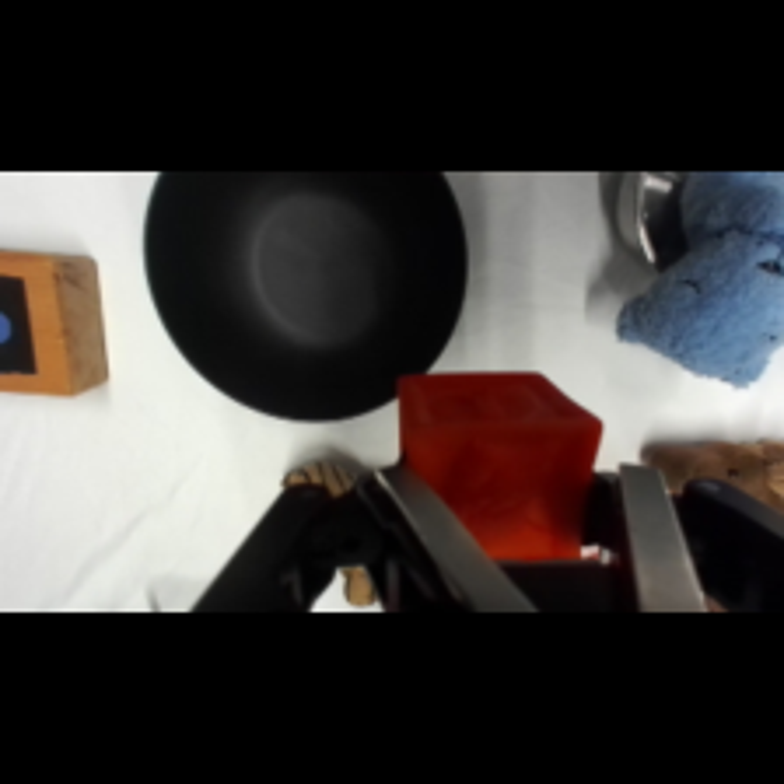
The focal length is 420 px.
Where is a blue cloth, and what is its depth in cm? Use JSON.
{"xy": [719, 313], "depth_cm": 21.5}
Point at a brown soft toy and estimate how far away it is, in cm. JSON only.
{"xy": [754, 470], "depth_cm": 29.7}
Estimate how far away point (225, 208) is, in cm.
26.1
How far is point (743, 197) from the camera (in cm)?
21.4
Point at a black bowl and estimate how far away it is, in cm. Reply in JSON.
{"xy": [299, 295], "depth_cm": 29.5}
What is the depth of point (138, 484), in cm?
33.8
